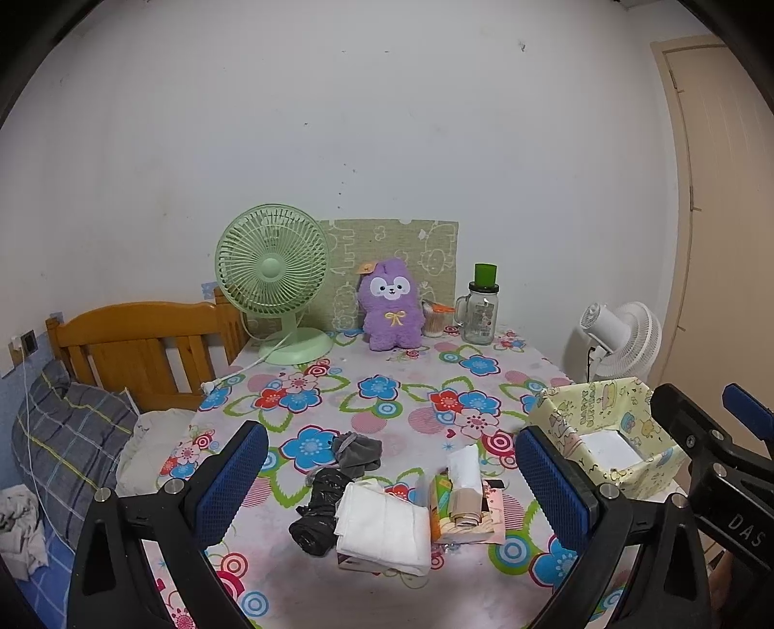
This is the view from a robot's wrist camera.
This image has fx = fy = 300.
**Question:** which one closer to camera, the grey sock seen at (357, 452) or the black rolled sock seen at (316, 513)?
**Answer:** the black rolled sock

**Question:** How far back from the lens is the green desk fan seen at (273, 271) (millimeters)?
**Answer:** 478 mm

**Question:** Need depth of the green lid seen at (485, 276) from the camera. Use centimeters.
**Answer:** 64.0 cm

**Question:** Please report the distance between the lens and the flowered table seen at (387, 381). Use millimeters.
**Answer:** 538 mm

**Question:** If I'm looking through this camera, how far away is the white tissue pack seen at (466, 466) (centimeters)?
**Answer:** 27.5 cm

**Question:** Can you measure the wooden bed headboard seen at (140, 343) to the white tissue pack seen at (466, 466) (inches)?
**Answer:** 36.4 in

